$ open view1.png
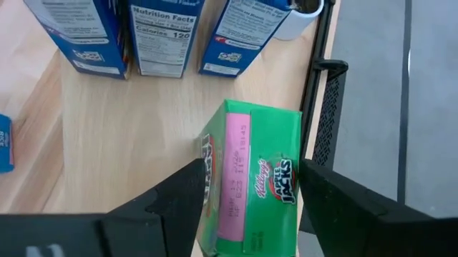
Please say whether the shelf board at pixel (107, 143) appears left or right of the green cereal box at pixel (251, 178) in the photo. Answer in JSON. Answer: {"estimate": "left"}
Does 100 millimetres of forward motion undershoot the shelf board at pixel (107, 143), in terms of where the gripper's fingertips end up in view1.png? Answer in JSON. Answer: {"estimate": false}
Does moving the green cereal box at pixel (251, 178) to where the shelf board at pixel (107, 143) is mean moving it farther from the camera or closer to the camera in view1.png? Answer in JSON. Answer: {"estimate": "farther"}
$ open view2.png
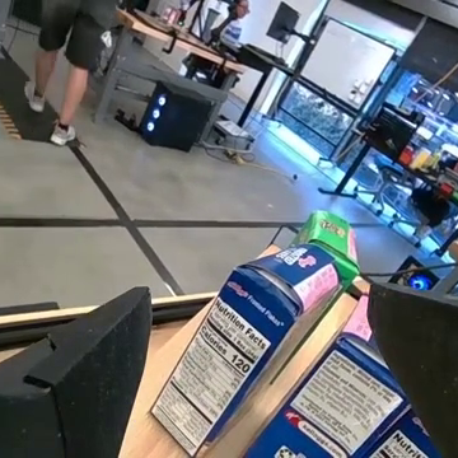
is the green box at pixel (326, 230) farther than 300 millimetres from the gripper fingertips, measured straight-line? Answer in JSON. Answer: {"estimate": false}
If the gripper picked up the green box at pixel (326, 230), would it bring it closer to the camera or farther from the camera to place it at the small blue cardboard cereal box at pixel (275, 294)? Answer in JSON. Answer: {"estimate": "closer"}
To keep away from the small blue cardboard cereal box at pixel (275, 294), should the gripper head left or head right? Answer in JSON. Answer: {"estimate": "left"}
